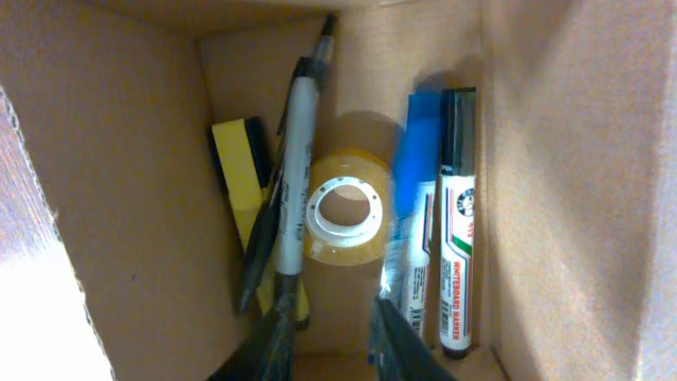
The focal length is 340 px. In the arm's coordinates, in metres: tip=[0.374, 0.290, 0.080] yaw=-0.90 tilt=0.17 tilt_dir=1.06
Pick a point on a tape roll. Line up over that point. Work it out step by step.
Tape roll: at (342, 245)
Spot straight below the gripper: (347, 211)
Error right in the picture ≈ -0.002 m
Error up in the picture ≈ -0.012 m
Picture right, in the arm's axes = (cos(yaw), sin(yaw)) = (cos(-0.90), sin(-0.90)) = (0.622, -0.783)
Picture up, in the arm's axes = (-sin(yaw), cos(yaw)) = (0.783, 0.622)
Move = error right × picture right + error up × picture up = -0.002 × (0.622, -0.783) + (-0.012) × (0.783, 0.622) = (-0.011, -0.006) m
Target = tip + move = (0.374, 0.290) + (-0.011, -0.006) = (0.363, 0.284) m
Distance to move = √((-0.011)² + (-0.006)²) = 0.013 m
Lined up before moving (within 0.02 m)? 0.013 < 0.02, so yes
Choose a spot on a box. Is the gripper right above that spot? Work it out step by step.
Box: at (130, 72)
Spot straight below the gripper: (347, 211)
Error right in the picture ≈ -0.070 m
Error up in the picture ≈ 0.066 m
Picture right, in the arm's axes = (cos(yaw), sin(yaw)) = (cos(-0.90), sin(-0.90)) = (0.622, -0.783)
Picture up, in the arm's axes = (-sin(yaw), cos(yaw)) = (0.783, 0.622)
Move = error right × picture right + error up × picture up = -0.070 × (0.622, -0.783) + 0.066 × (0.783, 0.622) = (0.008, 0.096) m
Target = tip + move = (0.374, 0.290) + (0.008, 0.096) = (0.382, 0.386) m
Distance to move = √(0.008² + 0.096²) = 0.096 m
Lined up (within 0.02 m)? 0.096 ≥ 0.02, so no
